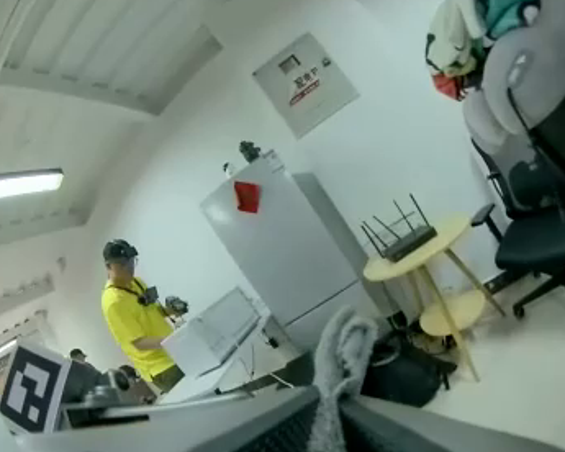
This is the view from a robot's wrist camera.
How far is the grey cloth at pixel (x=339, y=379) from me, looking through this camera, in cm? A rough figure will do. 9
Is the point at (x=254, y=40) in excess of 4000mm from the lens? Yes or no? No
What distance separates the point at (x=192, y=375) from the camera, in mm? 1106
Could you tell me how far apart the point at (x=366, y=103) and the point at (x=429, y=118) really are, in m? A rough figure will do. 0.42
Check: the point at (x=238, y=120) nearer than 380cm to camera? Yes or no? Yes
